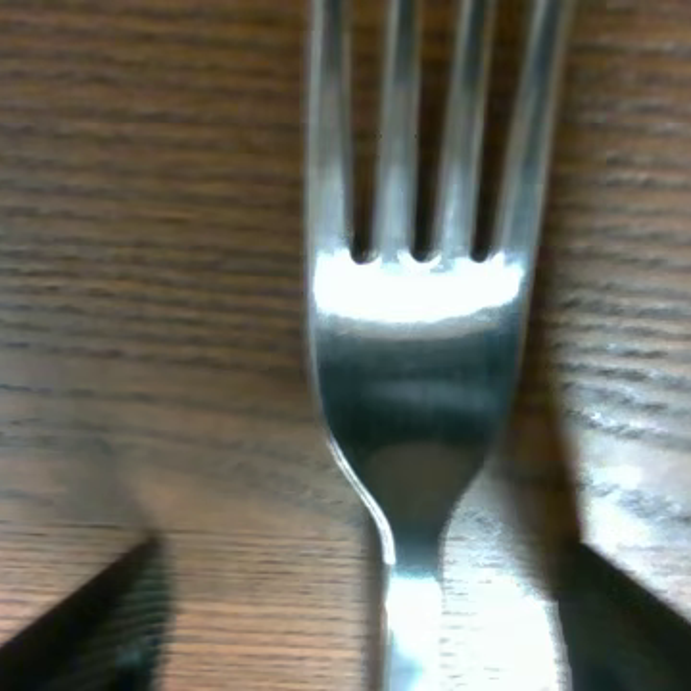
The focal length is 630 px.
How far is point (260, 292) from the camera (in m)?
0.078
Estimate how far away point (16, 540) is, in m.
0.095
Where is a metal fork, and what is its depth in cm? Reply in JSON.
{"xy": [413, 317], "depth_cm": 7.4}
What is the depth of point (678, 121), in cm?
6.8
